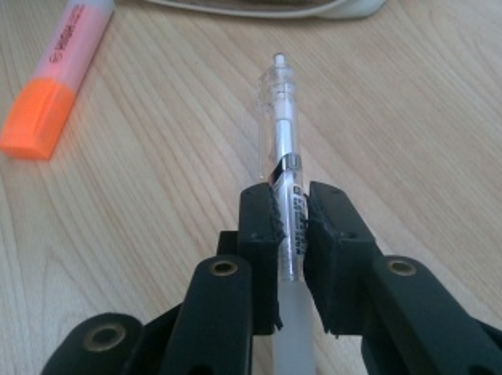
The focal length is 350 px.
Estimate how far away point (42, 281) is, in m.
0.14
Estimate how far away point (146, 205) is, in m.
0.15
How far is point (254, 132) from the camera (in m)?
0.17
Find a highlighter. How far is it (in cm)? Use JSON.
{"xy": [44, 103], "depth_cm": 16.9}
